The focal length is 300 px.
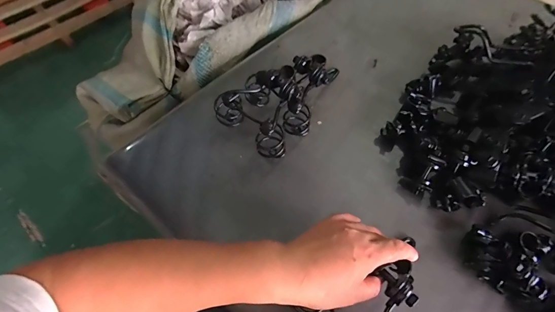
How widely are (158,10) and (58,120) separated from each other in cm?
105.3

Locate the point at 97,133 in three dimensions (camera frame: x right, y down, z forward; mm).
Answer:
(-432, -53, 730)

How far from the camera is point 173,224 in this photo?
0.436m

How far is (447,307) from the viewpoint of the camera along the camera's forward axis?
386 millimetres

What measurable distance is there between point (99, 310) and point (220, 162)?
0.251m

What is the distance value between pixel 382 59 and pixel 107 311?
0.586 metres

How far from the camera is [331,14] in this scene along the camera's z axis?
0.656 m

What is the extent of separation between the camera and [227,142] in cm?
50.1

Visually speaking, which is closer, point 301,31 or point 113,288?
point 113,288

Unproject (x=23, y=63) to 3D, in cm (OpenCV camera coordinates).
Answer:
(-124.5, -45.6, 149.5)

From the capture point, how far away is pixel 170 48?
0.631 metres

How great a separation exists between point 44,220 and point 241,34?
1129 mm

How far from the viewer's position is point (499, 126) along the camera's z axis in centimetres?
45.2

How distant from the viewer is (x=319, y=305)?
0.292m

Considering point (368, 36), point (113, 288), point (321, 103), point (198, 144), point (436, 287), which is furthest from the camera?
point (368, 36)

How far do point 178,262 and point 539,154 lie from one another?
484mm

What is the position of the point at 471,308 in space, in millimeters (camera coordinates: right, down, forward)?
(244, 193, 384)

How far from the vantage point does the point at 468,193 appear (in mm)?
411

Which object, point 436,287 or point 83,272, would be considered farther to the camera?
point 436,287

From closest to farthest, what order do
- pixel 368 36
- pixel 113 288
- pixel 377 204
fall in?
1. pixel 113 288
2. pixel 377 204
3. pixel 368 36

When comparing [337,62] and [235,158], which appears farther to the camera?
[337,62]

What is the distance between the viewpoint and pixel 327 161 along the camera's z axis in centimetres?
48.9

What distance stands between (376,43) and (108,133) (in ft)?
2.035
